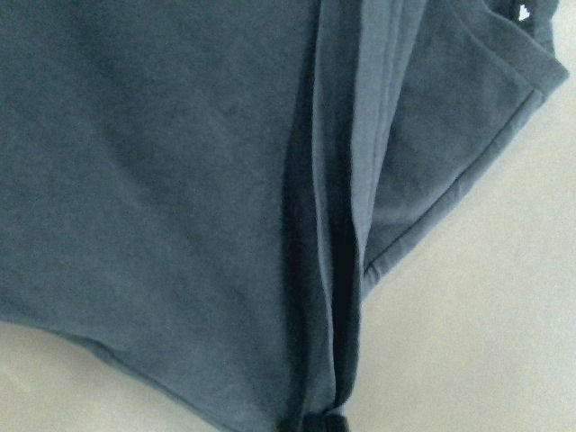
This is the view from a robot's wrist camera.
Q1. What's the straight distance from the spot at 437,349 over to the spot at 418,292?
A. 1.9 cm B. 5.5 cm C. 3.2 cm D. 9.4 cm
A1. C.

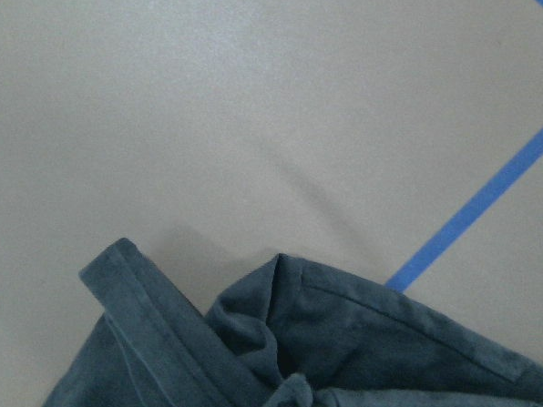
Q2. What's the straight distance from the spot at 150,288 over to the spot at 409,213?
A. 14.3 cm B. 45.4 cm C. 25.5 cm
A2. A.

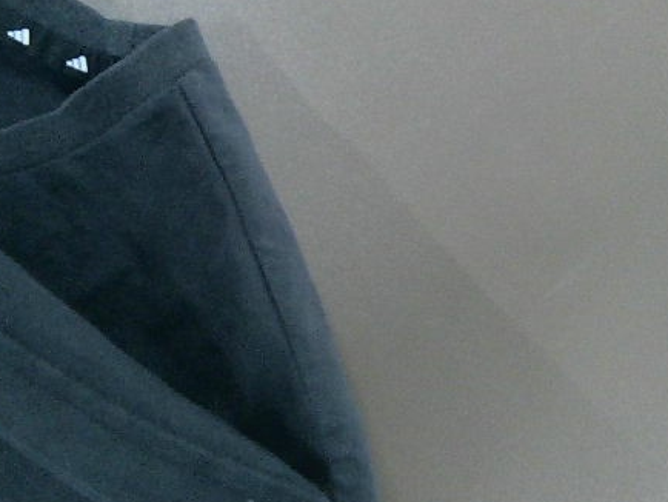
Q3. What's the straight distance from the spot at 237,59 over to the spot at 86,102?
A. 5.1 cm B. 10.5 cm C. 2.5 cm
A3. A.

